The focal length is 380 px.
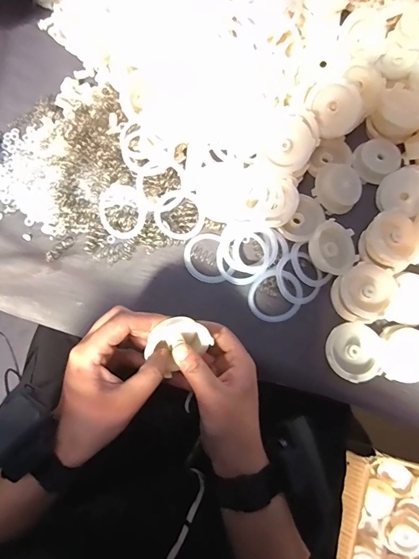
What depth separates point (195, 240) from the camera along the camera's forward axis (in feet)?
1.297

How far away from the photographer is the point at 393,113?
388mm

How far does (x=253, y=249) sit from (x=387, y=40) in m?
0.304

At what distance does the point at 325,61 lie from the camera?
42.8 centimetres

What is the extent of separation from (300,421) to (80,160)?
1.122ft

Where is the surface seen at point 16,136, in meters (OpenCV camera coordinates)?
(-0.222, -0.164, 0.435)

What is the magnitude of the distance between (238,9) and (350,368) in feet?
1.305

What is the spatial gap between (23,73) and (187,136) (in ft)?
0.814

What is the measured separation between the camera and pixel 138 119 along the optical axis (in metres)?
0.408

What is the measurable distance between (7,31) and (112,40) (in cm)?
16.9

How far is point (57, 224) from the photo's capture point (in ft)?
1.317

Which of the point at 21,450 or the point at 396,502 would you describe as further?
the point at 396,502

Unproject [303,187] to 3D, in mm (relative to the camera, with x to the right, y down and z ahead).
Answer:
(102, -99, 407)

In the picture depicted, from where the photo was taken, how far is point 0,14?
47.9 cm

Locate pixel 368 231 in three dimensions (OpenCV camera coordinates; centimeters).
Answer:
(16.1, -4.8, 38.3)

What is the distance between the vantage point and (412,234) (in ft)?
1.215

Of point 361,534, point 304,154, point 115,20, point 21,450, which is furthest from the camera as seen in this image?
point 361,534

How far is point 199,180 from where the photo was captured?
0.402 metres

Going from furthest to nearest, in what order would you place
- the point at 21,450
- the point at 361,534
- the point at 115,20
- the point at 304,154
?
the point at 361,534, the point at 115,20, the point at 304,154, the point at 21,450

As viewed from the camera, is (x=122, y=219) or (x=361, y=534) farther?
(x=361, y=534)

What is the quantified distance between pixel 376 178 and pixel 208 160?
0.185m

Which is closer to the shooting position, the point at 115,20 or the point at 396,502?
the point at 115,20

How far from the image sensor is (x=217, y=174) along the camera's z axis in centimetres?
40.1
